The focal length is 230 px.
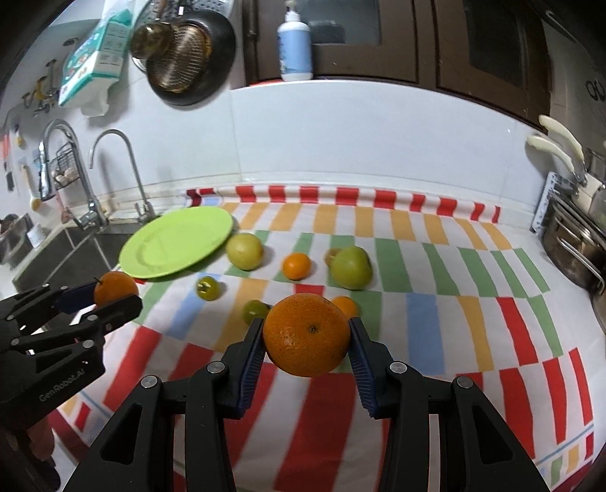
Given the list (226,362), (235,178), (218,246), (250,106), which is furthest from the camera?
(235,178)

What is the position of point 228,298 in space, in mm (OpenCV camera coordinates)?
(-94, 46, 269)

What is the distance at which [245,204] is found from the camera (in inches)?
18.75

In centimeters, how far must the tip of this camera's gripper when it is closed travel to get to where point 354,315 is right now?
10.3

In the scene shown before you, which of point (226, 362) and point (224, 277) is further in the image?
point (224, 277)

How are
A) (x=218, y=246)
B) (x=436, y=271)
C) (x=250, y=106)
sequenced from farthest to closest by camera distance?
1. (x=250, y=106)
2. (x=218, y=246)
3. (x=436, y=271)

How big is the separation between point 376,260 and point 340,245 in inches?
2.34

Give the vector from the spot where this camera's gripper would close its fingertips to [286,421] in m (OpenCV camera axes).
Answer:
(-0.017, 0.095, 0.030)

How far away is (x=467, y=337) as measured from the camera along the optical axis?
0.669 ft

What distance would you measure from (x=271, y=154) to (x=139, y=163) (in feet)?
1.27

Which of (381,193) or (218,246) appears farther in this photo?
(381,193)

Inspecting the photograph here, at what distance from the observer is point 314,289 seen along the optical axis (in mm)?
278

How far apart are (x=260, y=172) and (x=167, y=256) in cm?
25.4

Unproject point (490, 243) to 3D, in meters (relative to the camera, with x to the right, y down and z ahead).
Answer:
(0.345, -0.033, 0.337)

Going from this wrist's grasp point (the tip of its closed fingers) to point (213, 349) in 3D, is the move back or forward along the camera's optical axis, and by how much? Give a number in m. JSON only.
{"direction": "forward", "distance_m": 0.085}

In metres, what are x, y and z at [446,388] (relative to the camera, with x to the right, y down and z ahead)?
(0.049, 0.045, 0.062)

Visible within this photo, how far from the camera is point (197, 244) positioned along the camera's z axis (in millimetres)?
355

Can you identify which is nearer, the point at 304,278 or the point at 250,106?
the point at 304,278

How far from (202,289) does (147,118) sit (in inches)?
19.03

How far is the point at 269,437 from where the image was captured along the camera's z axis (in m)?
0.15

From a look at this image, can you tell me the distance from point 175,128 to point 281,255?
0.40 metres

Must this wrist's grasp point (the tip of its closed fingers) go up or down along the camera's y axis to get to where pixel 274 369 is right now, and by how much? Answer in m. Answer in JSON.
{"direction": "down", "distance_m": 0.064}

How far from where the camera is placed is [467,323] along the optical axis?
0.22m

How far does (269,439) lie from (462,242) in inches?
15.84

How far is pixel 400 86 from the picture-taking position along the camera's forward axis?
302 mm

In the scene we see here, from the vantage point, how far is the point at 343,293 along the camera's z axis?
27.0 cm

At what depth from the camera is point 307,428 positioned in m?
0.15
